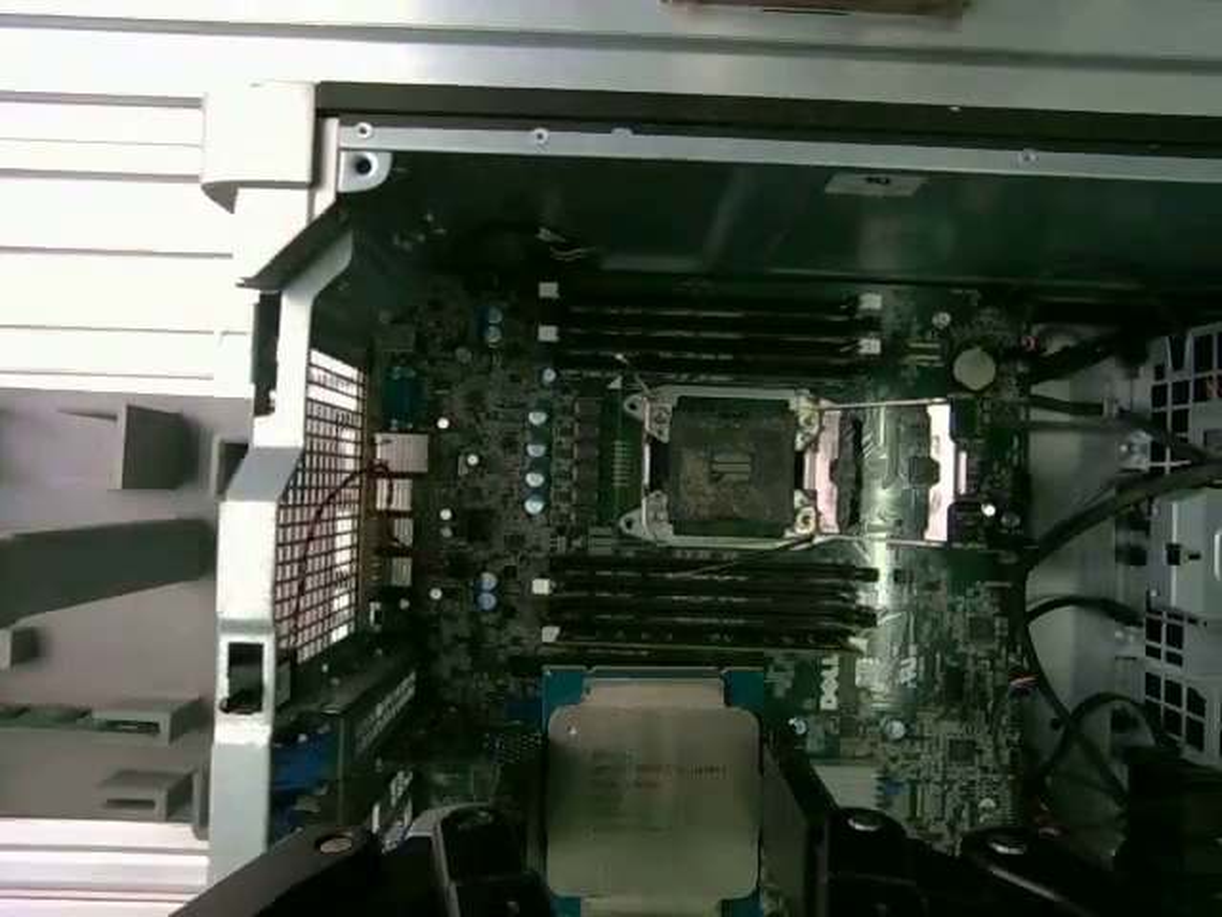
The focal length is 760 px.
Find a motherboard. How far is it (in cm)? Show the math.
Pixel: (646, 472)
Opposite edges: (377, 548), (999, 569)
Apparent size = √((999 − 377)² + (569 − 548)²) = 622 px
Real size ≈ 29.1 cm
Distance from the camera = focal length × real size / apparent size = 760 × 29.1 / 622 = 35.6 cm
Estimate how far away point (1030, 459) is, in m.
0.37
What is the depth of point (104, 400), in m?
0.37
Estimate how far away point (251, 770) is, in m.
0.21
